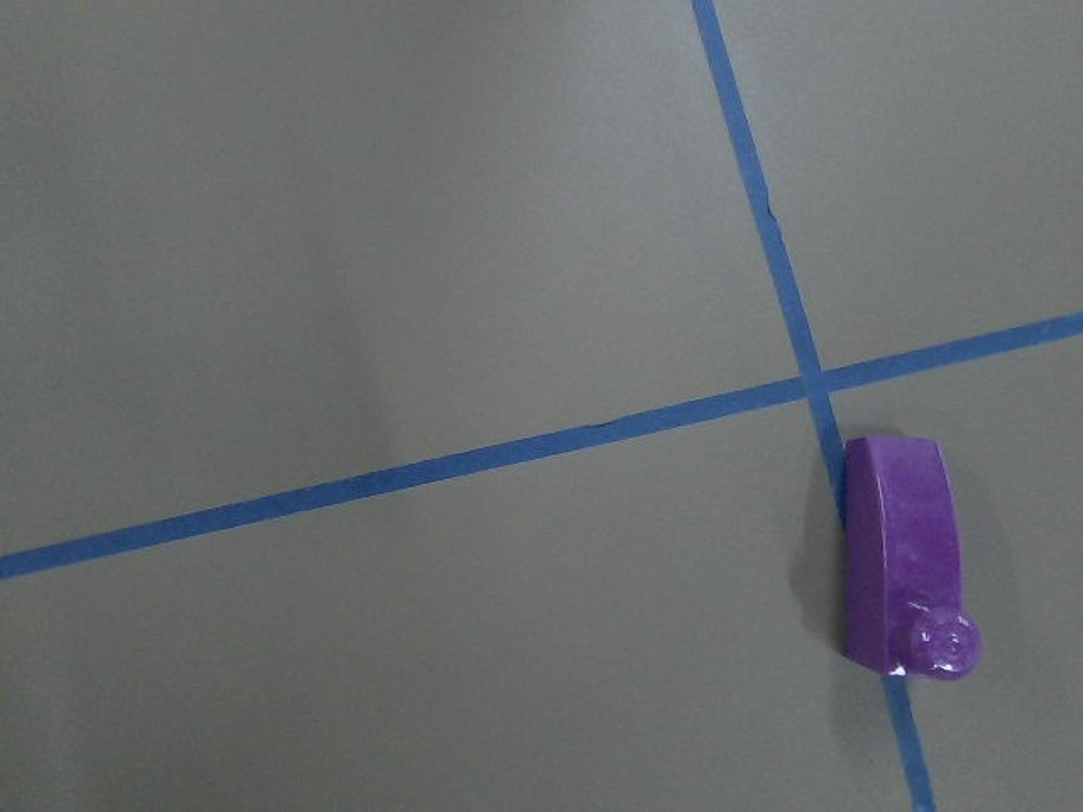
the purple block longest dimension: 9.2 centimetres.
